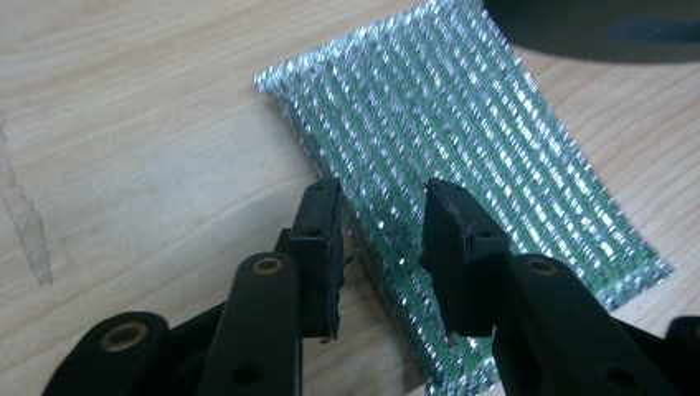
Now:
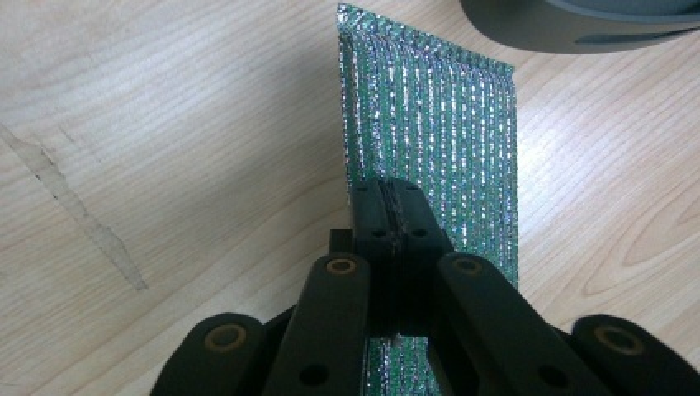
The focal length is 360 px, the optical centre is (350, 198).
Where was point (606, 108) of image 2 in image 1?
[660, 124]
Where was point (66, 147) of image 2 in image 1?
[20, 110]
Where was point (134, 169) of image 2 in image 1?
[84, 139]
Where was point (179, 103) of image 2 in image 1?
[151, 77]
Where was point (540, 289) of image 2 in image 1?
hidden
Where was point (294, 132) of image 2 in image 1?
[270, 118]
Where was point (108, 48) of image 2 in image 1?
[96, 23]
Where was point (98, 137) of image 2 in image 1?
[56, 103]
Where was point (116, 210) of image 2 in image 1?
[48, 182]
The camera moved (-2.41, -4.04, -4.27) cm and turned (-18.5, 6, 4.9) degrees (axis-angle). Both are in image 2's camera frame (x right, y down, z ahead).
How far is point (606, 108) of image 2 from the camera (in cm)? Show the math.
Same point in image 1: (660, 124)
Lens distortion: small
Corrected for the turn = (660, 124) rotated by (18.5, -6, -4.9) degrees = (623, -26)
Disparity in y = -26 - 108 = -134 px
Pixels from centre = -26 - 198 = -224 px
Depth = (focal length · move down - pixels from centre · move ahead) / disparity = (360 · (-4.04) - (-224) · (-4.27)) / (-134) = (-1454.4 - 956.48) / (-134) = -2410.88 / (-134) = 18.0 cm
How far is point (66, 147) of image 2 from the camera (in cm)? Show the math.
Same point in image 1: (20, 110)
Lens distortion: small
Corrected for the turn = (20, 110) rotated by (18.5, -6, -4.9) degrees = (-129, -9)
Disparity in x = -129 - 66 = -195 px
Pixels from centre = -129 - 350 = -479 px
Depth = (focal length · move right - pixels from centre · move ahead) / disparity = (360 · (-2.41) - (-479) · (-4.27)) / (-195) = (-867.6 - 2045.33) / (-195) = -2912.93 / (-195) = 14.9 cm
